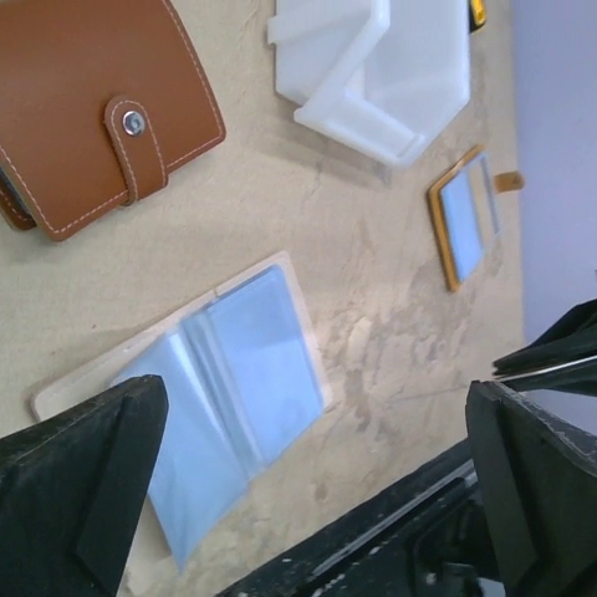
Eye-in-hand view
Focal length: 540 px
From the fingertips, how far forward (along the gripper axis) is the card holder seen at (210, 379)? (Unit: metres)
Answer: 0.067
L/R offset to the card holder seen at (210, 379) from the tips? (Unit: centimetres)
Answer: 5.7 to the left
